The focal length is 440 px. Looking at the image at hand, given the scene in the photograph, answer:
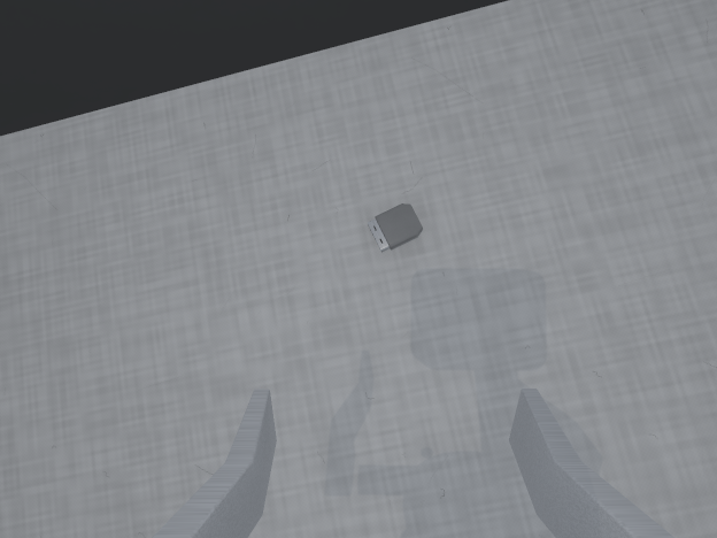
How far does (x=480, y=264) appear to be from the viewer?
0.34 m

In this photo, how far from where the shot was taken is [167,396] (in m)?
0.35

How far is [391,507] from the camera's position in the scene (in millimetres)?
318

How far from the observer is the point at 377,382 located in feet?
1.10

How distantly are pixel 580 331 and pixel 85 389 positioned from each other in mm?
394

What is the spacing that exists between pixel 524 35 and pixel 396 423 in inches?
13.24

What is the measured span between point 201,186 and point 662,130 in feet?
1.24

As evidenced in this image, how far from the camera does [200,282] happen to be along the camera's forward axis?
36.3 cm

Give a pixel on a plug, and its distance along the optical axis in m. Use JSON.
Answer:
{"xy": [395, 227], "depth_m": 0.341}

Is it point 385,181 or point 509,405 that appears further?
point 385,181

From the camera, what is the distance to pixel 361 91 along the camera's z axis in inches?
14.91

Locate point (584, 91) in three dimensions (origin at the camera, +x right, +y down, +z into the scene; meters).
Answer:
(0.184, -0.145, 0.358)

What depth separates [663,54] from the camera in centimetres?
35.7

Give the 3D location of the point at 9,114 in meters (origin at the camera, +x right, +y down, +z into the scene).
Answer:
(-0.691, -0.306, 0.859)

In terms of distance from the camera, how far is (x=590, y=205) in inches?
13.46

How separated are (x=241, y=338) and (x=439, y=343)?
15.7 centimetres
